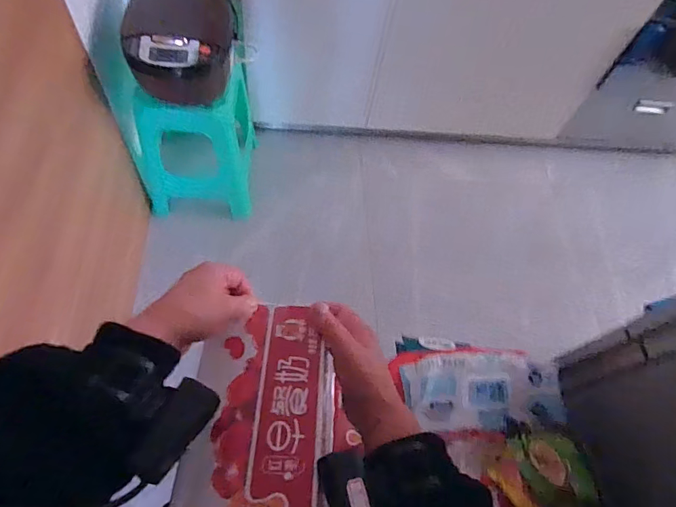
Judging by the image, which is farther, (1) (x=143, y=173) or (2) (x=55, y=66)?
(1) (x=143, y=173)

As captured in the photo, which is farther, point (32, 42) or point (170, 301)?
point (32, 42)

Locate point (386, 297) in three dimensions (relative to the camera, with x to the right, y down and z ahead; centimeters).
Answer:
(17.1, 15.8, 155.2)

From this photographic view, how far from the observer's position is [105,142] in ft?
3.846

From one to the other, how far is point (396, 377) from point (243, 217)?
962 millimetres

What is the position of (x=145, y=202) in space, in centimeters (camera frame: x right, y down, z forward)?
(-64.3, -17.1, 146.0)

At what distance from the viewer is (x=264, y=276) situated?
159.1 centimetres

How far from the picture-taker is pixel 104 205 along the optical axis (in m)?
1.146

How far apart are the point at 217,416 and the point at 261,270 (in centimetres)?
123.0

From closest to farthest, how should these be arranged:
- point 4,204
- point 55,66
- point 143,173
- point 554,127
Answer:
point 4,204 < point 55,66 < point 143,173 < point 554,127

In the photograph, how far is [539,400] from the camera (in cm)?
79.3

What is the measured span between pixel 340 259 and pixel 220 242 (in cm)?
43.8

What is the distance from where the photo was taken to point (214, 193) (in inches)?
61.94

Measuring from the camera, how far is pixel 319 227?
1.609 m

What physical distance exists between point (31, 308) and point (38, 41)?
1.673ft

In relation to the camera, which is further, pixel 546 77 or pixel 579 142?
pixel 579 142

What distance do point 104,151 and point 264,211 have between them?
588 millimetres

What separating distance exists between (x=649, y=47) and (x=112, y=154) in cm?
209.6

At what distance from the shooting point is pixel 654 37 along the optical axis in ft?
5.860

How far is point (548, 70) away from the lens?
5.498 ft

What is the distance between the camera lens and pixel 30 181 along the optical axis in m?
0.824

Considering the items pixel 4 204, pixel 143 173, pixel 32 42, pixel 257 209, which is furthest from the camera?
pixel 257 209

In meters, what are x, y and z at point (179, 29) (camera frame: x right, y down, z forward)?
(-0.428, -0.604, 1.179)
